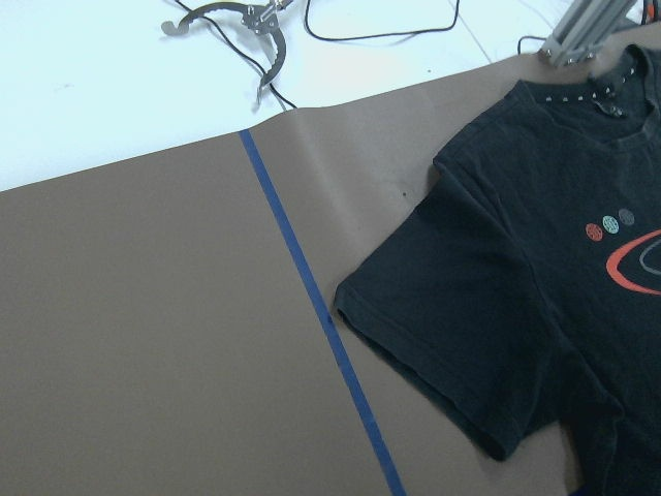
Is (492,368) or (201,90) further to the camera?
(201,90)

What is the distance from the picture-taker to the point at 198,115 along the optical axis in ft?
1.94

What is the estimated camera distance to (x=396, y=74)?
0.67 metres

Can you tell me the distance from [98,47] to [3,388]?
0.45m

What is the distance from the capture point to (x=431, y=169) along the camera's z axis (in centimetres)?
47.8

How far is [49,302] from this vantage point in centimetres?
37.3

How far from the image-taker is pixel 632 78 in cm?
57.2

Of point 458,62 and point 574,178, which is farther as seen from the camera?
point 458,62

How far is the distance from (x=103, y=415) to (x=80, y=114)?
15.03 inches

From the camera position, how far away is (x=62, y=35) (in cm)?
61.0

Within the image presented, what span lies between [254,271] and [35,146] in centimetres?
33.1

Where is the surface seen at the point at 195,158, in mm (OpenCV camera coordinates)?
(-125, -85, 444)

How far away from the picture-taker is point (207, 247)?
0.41 m

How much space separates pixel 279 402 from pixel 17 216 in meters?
0.27

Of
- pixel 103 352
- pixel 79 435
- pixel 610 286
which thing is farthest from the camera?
pixel 610 286

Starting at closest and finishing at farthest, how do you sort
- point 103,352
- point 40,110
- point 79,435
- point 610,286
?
point 79,435, point 103,352, point 610,286, point 40,110

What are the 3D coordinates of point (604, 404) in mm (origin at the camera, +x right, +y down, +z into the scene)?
(227, 128, 397)

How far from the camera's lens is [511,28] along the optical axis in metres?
0.74

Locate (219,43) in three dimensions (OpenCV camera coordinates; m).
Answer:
(-0.149, -0.277, 0.642)

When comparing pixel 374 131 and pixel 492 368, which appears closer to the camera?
pixel 492 368

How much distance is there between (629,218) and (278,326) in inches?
14.70

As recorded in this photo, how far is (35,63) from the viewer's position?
23.11 inches

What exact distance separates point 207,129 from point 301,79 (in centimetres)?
14.8
